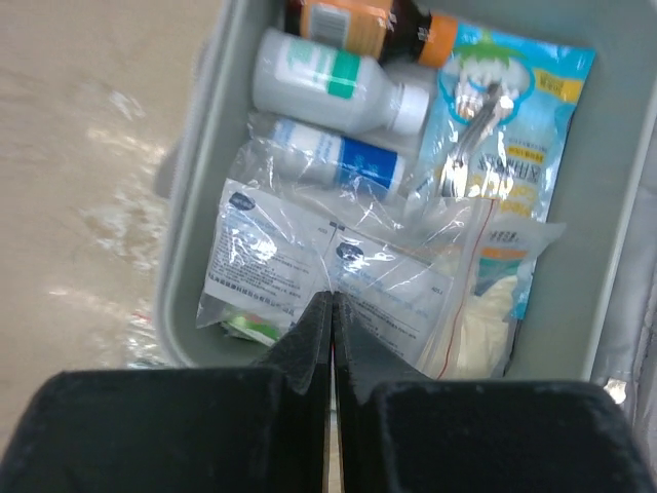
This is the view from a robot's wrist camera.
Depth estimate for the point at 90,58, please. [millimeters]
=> 263 millimeters
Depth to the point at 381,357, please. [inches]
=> 3 inches
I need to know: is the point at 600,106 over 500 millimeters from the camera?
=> No
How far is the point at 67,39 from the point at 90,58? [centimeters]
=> 2 centimeters
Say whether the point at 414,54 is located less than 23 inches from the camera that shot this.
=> Yes
